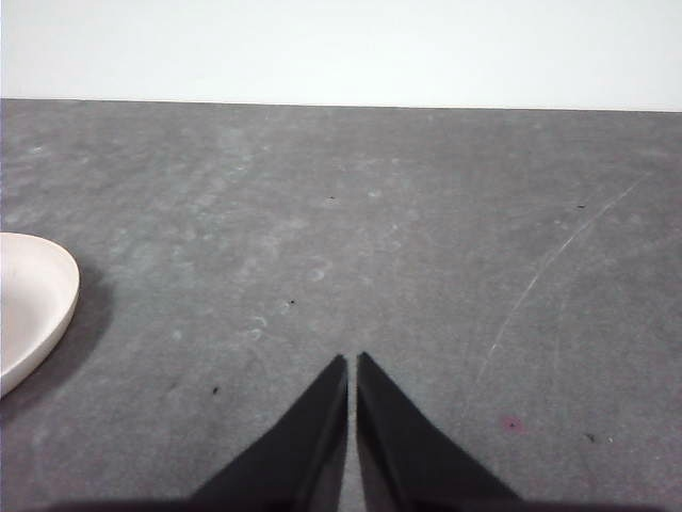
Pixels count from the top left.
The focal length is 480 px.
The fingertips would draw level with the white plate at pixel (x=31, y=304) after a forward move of 21.1 cm.
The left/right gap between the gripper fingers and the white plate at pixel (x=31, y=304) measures 23.2 cm left.
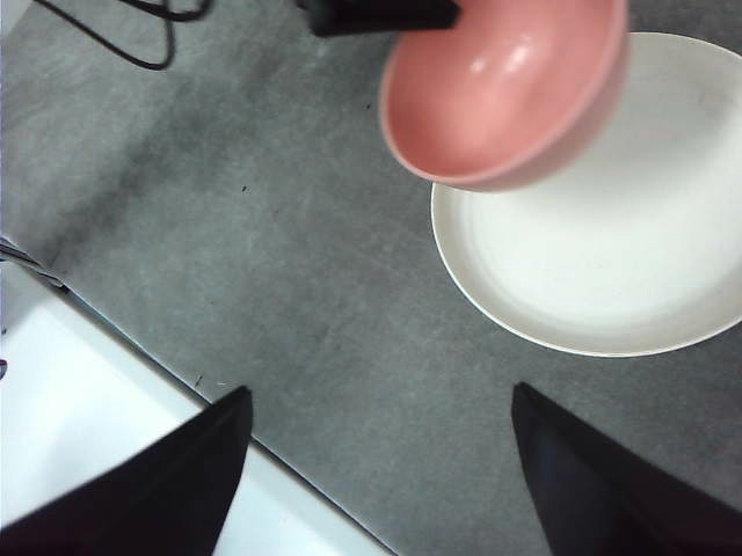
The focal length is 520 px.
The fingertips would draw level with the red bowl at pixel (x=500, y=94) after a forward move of 20.3 cm.
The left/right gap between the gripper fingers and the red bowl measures 6.6 cm right.
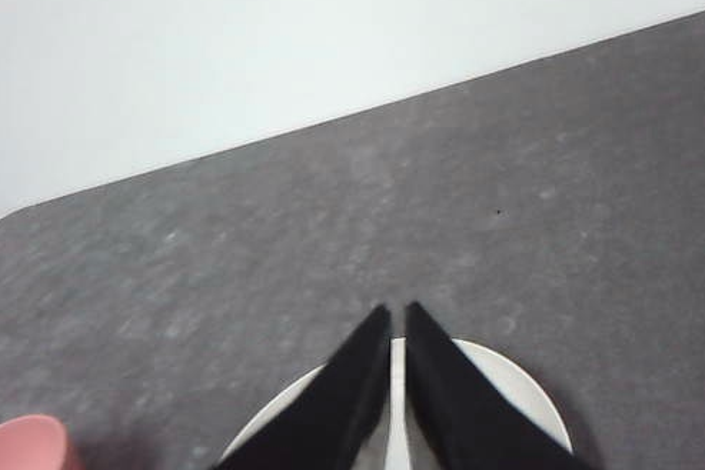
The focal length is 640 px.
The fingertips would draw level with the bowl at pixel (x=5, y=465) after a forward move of 21.4 cm.
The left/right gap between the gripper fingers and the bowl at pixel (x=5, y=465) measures 25.1 cm left.
